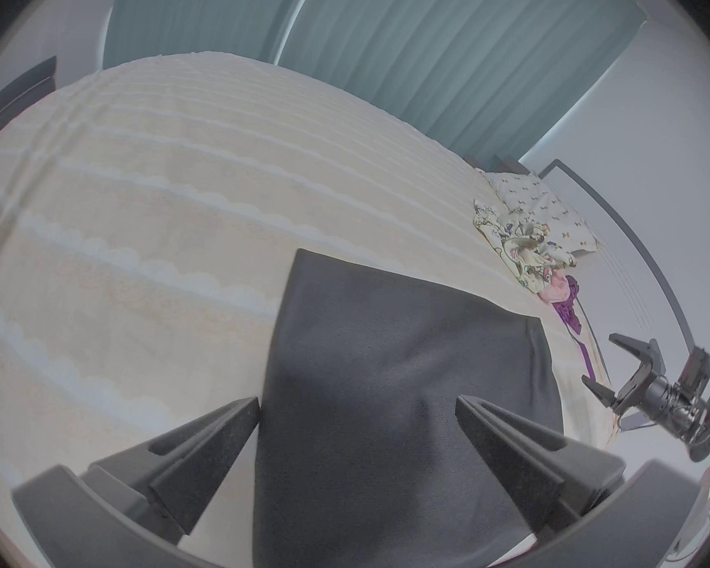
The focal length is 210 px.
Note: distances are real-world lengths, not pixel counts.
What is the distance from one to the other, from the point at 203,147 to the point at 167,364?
0.223m

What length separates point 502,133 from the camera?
118.9 centimetres

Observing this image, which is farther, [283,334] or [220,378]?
[283,334]

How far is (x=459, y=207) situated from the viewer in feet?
1.432

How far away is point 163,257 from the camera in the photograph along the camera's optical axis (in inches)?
4.24

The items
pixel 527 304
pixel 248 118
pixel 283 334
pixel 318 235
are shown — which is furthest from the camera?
pixel 527 304

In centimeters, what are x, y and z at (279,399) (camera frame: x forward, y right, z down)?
(9.7, -3.9, 5.8)

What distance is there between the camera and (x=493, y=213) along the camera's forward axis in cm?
53.6

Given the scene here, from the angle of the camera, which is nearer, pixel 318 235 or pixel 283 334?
pixel 283 334

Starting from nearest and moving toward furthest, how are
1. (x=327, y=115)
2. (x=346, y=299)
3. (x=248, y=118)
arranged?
(x=346, y=299) < (x=248, y=118) < (x=327, y=115)

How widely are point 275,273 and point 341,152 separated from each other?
0.260m

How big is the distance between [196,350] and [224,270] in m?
0.053

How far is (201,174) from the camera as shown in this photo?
0.158 metres

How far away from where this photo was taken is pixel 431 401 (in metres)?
0.128

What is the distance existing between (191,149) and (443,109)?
155.9 cm

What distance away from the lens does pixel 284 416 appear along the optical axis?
0.301 feet

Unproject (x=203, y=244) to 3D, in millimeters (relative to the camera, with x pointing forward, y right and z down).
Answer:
(126, -103, -28)

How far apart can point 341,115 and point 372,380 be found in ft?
1.952

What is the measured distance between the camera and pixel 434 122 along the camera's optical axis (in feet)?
3.914

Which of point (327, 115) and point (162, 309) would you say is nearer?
point (162, 309)

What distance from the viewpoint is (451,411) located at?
129 mm

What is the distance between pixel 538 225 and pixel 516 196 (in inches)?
29.04

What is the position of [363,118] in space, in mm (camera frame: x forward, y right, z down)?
(554, 23, -499)
